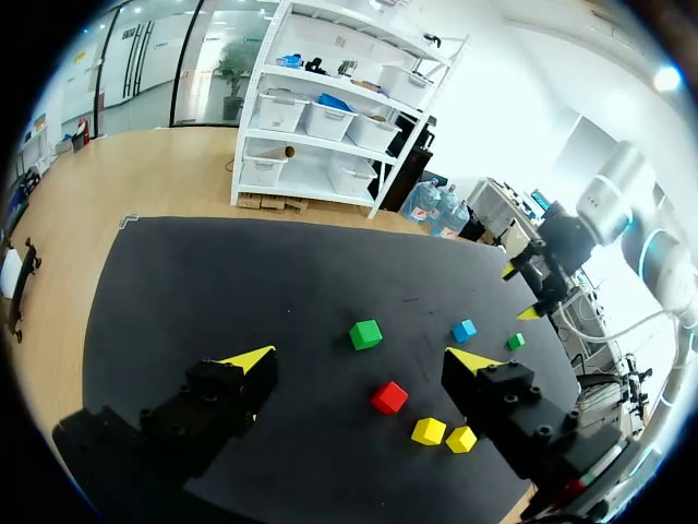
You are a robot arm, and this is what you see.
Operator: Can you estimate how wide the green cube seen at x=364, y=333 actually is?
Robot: 1.6 inches
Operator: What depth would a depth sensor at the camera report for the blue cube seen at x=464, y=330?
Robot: 14.8 inches
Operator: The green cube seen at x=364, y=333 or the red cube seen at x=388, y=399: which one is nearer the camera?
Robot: the red cube
